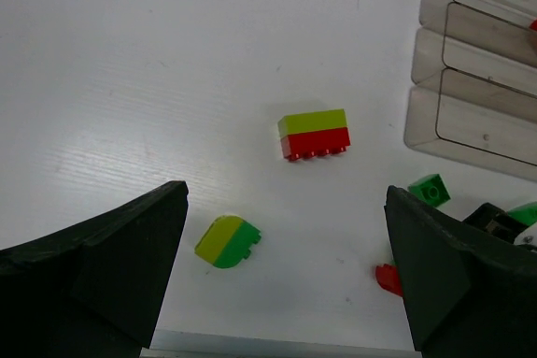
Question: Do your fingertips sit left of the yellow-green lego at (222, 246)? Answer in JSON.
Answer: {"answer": false}

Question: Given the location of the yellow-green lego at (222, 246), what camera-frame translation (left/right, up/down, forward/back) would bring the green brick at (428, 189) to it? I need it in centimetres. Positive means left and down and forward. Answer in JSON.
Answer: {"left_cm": 20.7, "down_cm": 4.3, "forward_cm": -7.3}

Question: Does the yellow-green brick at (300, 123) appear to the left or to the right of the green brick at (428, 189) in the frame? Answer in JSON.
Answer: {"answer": "left"}

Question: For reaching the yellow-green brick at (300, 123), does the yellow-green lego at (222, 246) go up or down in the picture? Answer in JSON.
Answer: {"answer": "up"}

